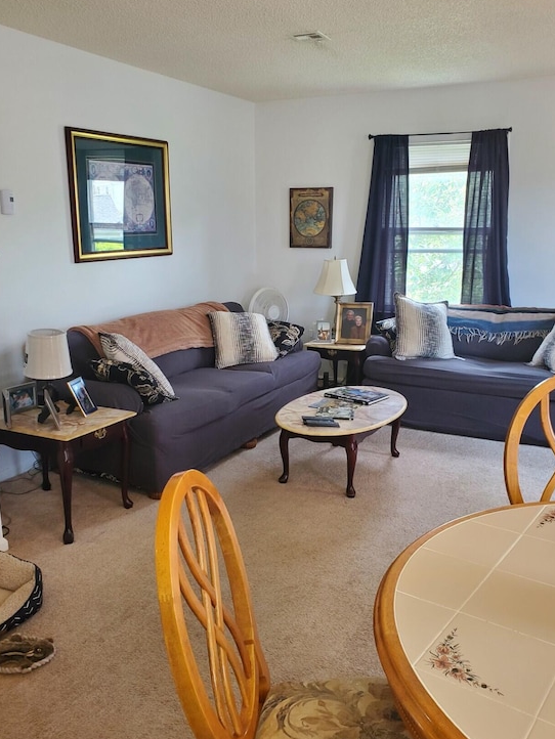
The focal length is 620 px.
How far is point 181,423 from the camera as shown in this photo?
338cm

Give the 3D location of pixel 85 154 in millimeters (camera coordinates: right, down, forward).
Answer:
(-1197, -1341, 3914)

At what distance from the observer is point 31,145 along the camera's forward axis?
3.55 metres

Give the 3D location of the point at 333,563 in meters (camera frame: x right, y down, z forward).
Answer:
(0.25, 0.86, 2.73)

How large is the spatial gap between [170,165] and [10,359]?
2010 mm

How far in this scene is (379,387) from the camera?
181 inches

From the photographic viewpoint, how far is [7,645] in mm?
2122

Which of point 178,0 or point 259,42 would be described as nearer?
point 178,0

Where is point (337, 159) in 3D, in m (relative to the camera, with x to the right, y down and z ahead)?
(0.52, -1.84, 5.52)

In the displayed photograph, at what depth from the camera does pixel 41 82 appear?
3.59m

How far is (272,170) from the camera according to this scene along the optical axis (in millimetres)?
5785

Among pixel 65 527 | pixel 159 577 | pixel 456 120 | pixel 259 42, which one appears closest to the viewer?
pixel 159 577

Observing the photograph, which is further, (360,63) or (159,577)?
(360,63)

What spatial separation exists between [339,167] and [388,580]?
4.81m

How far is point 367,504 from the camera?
3315 mm

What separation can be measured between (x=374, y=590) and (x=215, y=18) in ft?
9.51

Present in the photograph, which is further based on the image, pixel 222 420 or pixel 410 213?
pixel 410 213

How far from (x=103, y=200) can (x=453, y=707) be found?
3814 mm

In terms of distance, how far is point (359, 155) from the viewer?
17.8 feet

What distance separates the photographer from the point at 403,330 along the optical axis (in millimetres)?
4741

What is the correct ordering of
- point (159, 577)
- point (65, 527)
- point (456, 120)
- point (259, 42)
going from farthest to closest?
point (456, 120) → point (259, 42) → point (65, 527) → point (159, 577)

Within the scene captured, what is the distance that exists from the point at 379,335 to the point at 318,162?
67.0 inches

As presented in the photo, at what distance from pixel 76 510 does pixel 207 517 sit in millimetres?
2260
